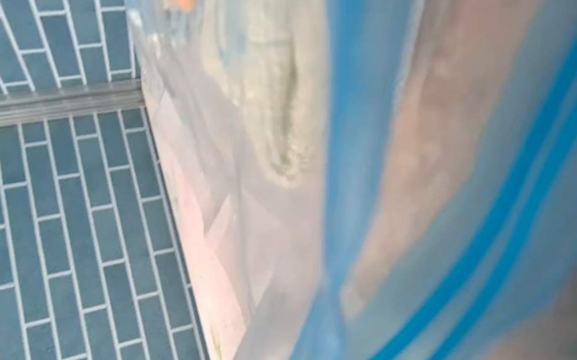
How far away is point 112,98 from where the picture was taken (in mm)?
754

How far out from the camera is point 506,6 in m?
0.084

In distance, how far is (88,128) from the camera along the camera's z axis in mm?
738

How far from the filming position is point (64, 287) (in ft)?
2.013

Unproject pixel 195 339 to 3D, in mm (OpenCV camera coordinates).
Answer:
(-151, 242, 639)

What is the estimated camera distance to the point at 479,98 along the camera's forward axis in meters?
0.092

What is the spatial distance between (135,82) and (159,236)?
266 millimetres

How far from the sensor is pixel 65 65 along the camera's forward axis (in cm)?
68.8

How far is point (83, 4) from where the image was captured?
609 mm

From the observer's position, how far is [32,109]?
0.701 metres

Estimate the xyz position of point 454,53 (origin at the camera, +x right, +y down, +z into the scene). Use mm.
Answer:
(33, -23, 94)

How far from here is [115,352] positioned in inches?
23.47

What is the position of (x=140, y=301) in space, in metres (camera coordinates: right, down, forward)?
(-0.239, 0.183, 0.640)
